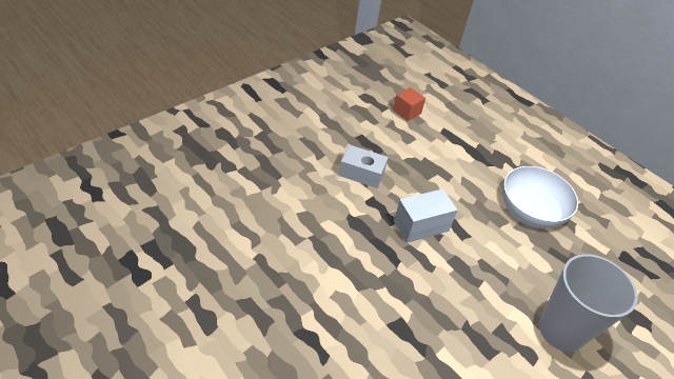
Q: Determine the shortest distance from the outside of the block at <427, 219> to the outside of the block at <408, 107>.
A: Roughly 200 mm.
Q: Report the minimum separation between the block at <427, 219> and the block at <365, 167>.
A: Roughly 65 mm.
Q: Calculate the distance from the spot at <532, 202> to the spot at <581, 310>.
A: Roughly 267 mm.
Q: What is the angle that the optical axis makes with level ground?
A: Roughly 47 deg.
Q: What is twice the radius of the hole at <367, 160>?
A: Roughly 20 mm.
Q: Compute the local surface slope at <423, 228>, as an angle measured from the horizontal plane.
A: Roughly 90 deg.
